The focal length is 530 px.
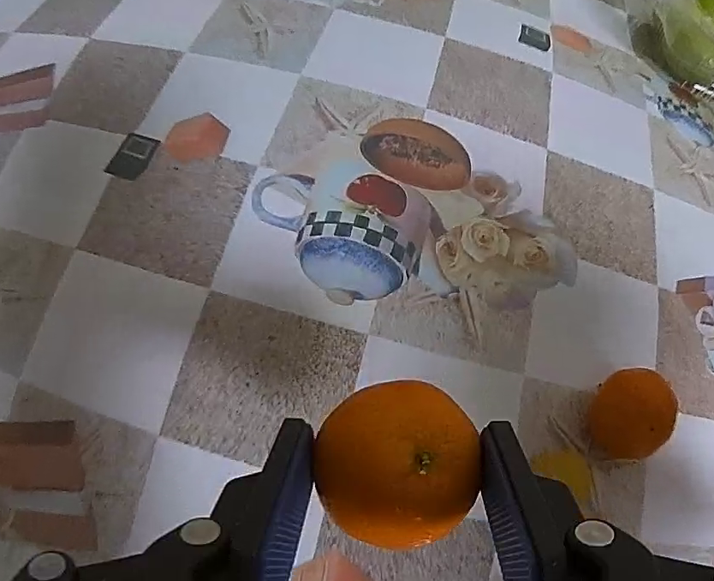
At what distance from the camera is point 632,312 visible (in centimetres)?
22.4

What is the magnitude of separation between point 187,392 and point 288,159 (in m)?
0.112

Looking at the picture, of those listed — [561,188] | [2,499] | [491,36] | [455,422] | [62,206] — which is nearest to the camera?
[455,422]

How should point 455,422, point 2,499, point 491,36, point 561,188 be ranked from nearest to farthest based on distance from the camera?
point 455,422 < point 2,499 < point 561,188 < point 491,36

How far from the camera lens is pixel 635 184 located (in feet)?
0.835

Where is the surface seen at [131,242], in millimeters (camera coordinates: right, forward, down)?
(-97, 212, -20)

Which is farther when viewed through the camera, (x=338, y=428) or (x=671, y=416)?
(x=671, y=416)

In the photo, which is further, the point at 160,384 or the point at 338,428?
the point at 160,384

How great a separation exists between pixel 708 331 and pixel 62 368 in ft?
0.984

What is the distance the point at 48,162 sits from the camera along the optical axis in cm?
22.3

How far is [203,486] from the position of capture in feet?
0.581

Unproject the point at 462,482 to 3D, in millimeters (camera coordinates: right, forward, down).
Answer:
(22, 105, 41)

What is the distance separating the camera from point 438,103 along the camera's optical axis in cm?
25.8

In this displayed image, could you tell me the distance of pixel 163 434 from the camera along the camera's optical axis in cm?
18.3

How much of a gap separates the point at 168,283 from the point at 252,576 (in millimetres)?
157

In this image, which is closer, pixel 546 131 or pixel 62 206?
pixel 62 206

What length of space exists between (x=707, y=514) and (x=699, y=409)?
0.169 ft

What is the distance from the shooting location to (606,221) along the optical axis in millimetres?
242

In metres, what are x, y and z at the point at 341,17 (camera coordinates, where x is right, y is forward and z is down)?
(-0.011, 0.279, -0.159)

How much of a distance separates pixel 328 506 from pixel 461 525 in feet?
0.300

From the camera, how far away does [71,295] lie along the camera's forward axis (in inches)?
7.85

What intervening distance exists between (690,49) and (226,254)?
12.65 inches

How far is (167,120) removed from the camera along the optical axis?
237mm
